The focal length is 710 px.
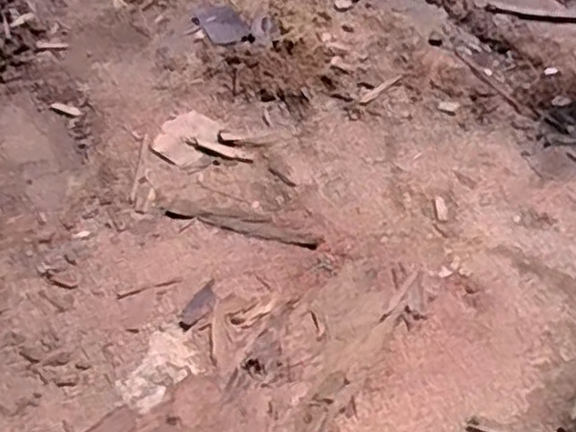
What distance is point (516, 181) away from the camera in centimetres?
213.7

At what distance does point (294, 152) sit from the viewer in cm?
219.1

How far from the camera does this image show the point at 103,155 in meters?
2.083

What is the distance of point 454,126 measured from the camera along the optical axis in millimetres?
2284

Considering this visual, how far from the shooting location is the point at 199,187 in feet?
6.653

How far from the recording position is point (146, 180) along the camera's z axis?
202.2cm

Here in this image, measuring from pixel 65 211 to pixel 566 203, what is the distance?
55.79 inches

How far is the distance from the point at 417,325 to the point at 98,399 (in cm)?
77.2

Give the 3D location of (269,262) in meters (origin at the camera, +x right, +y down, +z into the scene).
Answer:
(-0.050, 0.121, 1.857)

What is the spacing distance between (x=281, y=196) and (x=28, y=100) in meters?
0.914

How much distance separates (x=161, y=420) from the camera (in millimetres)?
1528

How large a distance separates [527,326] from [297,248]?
606mm

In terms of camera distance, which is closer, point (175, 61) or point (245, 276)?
point (245, 276)

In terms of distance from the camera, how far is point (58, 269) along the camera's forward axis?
5.882ft

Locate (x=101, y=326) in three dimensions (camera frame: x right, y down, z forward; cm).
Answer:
(-45.3, 26.9, 169.2)

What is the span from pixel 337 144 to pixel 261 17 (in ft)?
2.178

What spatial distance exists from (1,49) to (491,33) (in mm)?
1746

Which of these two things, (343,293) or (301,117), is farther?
(301,117)

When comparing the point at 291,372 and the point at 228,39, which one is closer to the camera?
the point at 291,372

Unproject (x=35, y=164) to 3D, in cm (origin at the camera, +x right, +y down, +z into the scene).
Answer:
(-75.5, -15.5, 207.6)

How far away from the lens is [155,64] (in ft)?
8.022

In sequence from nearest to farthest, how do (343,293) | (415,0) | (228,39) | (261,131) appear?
1. (343,293)
2. (261,131)
3. (228,39)
4. (415,0)

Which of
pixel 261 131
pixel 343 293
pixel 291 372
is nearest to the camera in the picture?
pixel 291 372
